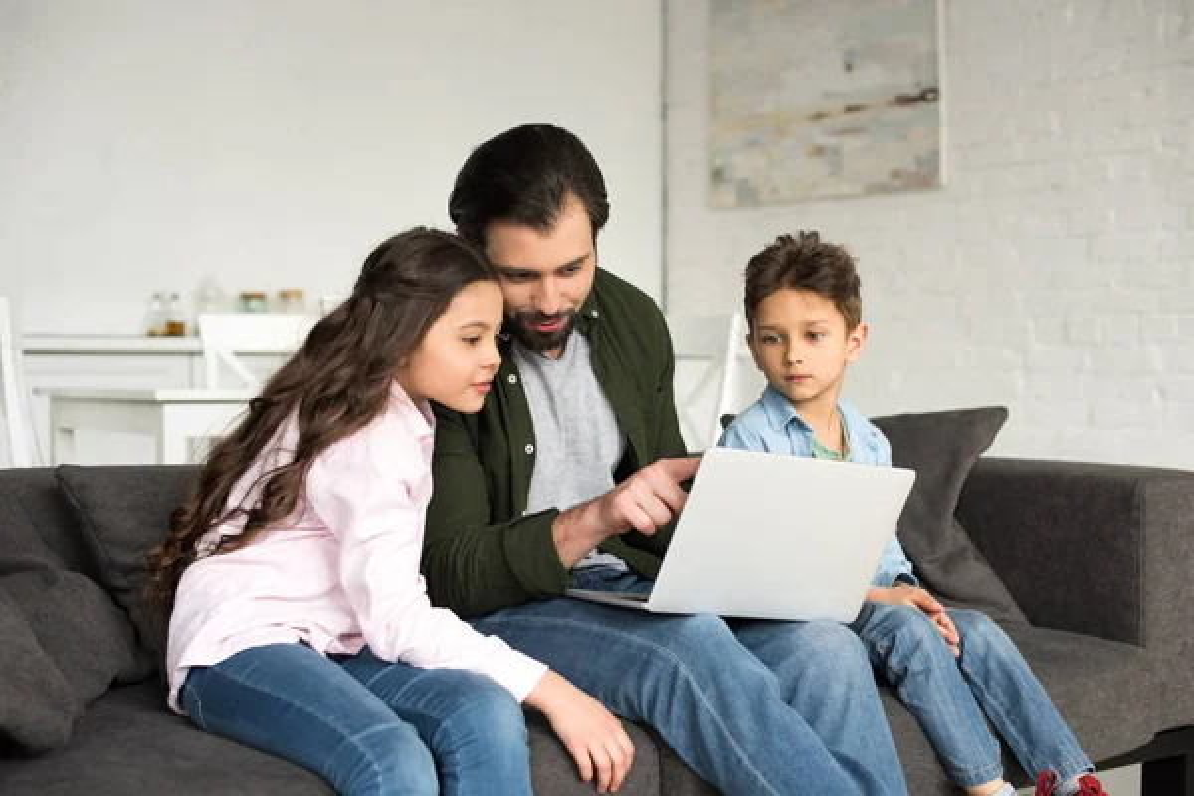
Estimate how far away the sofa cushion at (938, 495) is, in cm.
266.8
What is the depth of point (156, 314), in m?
5.211
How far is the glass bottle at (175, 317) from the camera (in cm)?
522.7
